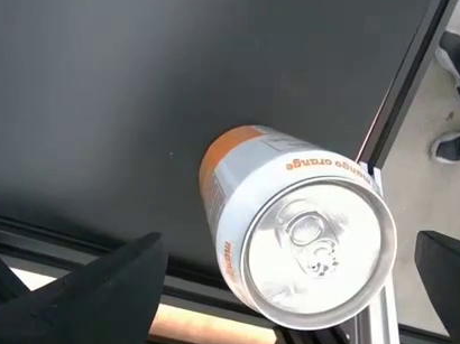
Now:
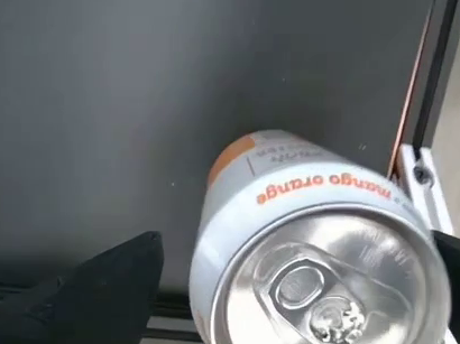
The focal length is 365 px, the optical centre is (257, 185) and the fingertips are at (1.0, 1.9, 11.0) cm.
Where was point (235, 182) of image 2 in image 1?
[260, 155]
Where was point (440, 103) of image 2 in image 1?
[394, 135]
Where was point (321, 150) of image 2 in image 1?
[319, 147]
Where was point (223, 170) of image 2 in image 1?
[236, 148]
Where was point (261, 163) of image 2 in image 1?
[281, 145]
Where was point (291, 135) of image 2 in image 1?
[286, 133]
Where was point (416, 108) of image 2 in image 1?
[377, 134]
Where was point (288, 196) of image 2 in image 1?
[308, 168]
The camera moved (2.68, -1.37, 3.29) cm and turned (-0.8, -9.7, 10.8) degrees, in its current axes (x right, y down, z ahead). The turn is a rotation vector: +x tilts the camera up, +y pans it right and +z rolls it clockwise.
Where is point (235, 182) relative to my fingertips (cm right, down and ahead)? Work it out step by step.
Same point in image 1: (260, 155)
Lens distortion: small
With the camera's turn undone = (260, 155) rotated by (0.8, 9.7, -10.8) degrees = (316, 143)
Parallax in x = 316 - 235 = 81 px
Pixels from centre = 316 - 257 = 59 px
Depth = (focal length * move right - pixels from centre * move ahead) / parallax = (365 * 2.68 - 59 * 3.29) / 81 = (978.2 - 194.11) / 81 = 784.09 / 81 = 9.7 cm
Right of the camera = (x - centre x) * depth / focal length = (235 - 257) * 9.7 / 365 = -0.6 cm
Down from the camera = (y - centre y) * depth / focal length = (182 - 185) * 9.7 / 365 = -0.1 cm
Offset = (right, down, depth) - fingertips = (-0.6, -0.1, 9.7) - (1.0, 1.9, 11.0) = (-1.6, -2.0, -1.3) cm
Between the fingers? no
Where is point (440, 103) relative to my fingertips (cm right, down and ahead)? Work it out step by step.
Same point in image 1: (394, 135)
Lens distortion: small
With the camera's turn undone = (394, 135) rotated by (0.8, 9.7, -10.8) degrees = (456, 93)
Parallax in x = 456 - 440 = 16 px
Pixels from centre = 456 - 257 = 199 px
Depth = (focal length * move right - pixels from centre * move ahead) / parallax = (365 * 2.68 - 199 * 3.29) / 16 = (978.2 - 654.71) / 16 = 323.49 / 16 = 20.2 cm
Right of the camera = (x - centre x) * depth / focal length = (440 - 257) * 20.2 / 365 = 10.1 cm
Down from the camera = (y - centre y) * depth / focal length = (103 - 185) * 20.2 / 365 = -4.5 cm
Offset = (right, down, depth) - fingertips = (10.1, -4.5, 20.2) - (1.0, 1.9, 11.0) = (9.1, -6.4, 9.2) cm
Between the fingers? no
